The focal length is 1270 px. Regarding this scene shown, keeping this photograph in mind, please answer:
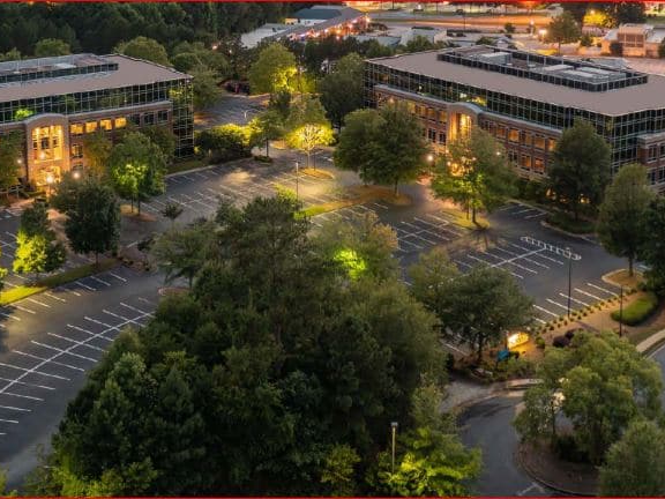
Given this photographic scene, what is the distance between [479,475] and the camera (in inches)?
3055

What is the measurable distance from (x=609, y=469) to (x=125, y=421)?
27271 mm

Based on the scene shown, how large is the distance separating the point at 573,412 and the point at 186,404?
77.1ft

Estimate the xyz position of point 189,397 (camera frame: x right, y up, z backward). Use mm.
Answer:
(-8409, -8754, -74605)

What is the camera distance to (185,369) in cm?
7715

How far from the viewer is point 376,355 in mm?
77850

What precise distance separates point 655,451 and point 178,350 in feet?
95.9

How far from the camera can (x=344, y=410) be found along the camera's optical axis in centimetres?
7677

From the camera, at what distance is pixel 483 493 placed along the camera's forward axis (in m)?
77.3

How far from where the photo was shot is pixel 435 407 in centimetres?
7686

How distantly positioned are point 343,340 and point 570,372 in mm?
14021

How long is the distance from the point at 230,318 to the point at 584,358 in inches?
879

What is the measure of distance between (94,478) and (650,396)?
1337 inches

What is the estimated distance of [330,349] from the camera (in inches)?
3063

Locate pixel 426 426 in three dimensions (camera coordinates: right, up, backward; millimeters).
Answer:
(5502, -10386, -74643)

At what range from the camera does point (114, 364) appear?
77.4 metres

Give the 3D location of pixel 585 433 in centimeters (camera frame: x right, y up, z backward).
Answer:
(1558, -1134, -7879)

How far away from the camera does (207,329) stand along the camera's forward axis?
78757mm
